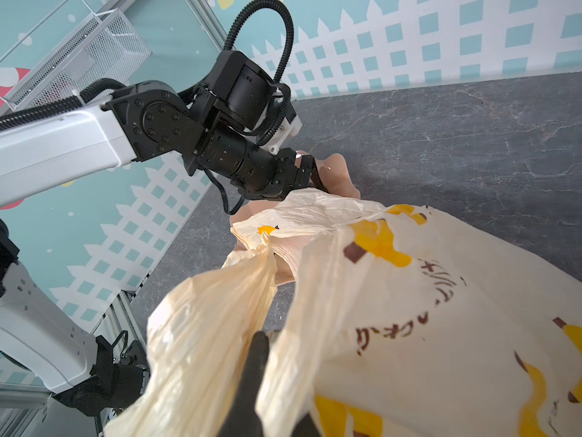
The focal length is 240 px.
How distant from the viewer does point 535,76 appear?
394mm

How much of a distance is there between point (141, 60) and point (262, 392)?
62.4cm

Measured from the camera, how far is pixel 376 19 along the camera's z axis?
1.560ft

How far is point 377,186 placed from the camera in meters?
0.435

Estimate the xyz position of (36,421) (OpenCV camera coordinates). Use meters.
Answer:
(-0.635, 0.474, 0.569)

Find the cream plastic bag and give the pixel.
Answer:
[417, 303]

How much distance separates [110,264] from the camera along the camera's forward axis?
0.637m

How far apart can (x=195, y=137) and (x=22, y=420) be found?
908 millimetres

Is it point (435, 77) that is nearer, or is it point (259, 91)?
point (259, 91)

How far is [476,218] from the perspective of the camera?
1.112 ft

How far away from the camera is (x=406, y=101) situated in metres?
0.496

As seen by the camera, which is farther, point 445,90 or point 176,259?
point 176,259

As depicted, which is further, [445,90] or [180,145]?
[445,90]

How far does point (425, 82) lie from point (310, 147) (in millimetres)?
264

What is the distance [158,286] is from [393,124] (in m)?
0.641

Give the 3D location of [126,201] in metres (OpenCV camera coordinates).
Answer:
(-0.452, -0.045, 0.630)

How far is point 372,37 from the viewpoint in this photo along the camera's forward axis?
0.508 m

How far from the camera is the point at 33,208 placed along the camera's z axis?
1.628ft
